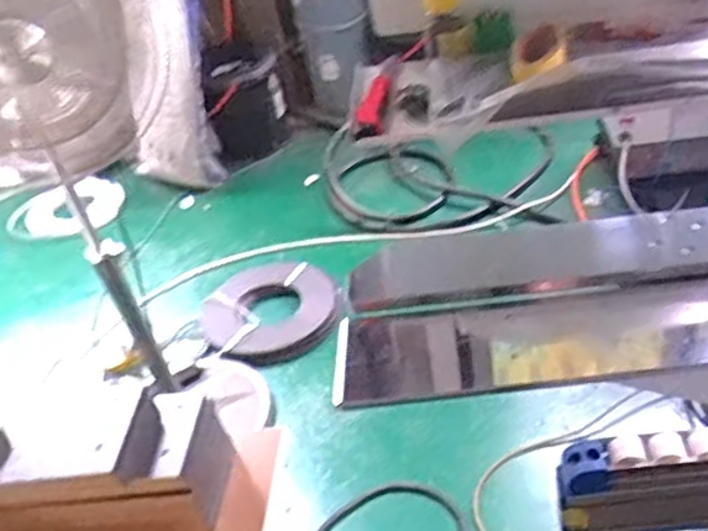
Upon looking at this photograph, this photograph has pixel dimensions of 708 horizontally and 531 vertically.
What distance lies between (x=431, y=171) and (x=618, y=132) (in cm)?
64.9

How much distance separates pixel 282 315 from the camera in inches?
91.16

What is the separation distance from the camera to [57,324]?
2714mm

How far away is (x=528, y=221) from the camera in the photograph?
2.566 metres

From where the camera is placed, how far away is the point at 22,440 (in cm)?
213.9

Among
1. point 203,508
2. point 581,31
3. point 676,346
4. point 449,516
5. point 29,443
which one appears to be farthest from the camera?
point 29,443

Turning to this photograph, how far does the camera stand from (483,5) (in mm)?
1029

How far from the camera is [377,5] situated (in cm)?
109.6

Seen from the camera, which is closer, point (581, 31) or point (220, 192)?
point (581, 31)

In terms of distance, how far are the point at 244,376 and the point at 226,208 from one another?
897mm

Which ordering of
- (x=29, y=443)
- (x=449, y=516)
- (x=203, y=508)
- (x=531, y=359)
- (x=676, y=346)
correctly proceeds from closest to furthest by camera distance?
(x=203, y=508), (x=676, y=346), (x=531, y=359), (x=449, y=516), (x=29, y=443)

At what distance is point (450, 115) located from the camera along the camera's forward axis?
2.979 ft

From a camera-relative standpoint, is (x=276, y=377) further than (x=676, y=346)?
Yes

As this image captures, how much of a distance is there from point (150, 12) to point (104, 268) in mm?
1195

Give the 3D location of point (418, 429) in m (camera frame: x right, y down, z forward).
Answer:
(0.166, 0.416, 1.977)

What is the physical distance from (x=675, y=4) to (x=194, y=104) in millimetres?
2072

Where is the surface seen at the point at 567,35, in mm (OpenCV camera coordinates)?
(290, -313, 1036)

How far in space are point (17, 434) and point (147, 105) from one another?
1202 millimetres

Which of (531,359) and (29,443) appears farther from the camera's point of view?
(29,443)

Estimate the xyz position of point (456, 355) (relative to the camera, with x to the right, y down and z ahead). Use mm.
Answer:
(202, 175, 1516)

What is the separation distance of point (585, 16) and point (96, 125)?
96.3cm

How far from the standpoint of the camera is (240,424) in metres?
2.032

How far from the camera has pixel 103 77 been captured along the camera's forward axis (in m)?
1.560
